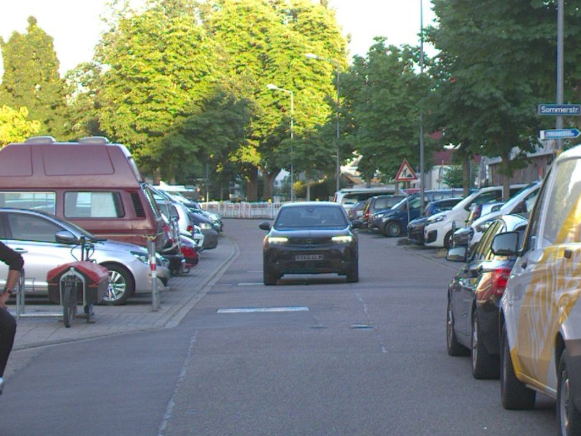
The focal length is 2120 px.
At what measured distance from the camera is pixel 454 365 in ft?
64.0

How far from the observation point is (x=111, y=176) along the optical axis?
3433 centimetres

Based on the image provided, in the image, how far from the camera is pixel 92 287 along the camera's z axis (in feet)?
85.7

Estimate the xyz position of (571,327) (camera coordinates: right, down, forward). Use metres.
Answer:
(1.67, 0.65, 12.56)

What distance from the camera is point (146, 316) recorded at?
92.0ft

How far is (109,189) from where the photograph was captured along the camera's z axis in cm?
3421

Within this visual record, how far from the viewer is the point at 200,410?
1539 cm

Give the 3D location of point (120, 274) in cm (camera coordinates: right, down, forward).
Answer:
(-212, 70, 2649)

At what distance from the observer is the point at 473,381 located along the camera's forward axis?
58.6ft

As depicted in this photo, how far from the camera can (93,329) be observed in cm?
2550

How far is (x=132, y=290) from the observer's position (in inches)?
1243
